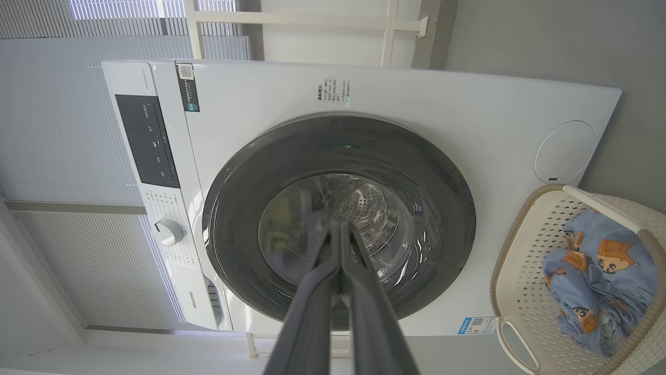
* **closest to lens, the surface at (272, 310) or the surface at (482, 128):** the surface at (482, 128)
* **3D distance between the surface at (272, 310) and the surface at (218, 253):** 18.9cm
* **further back: the surface at (612, 236) or the surface at (81, 213):** the surface at (81, 213)
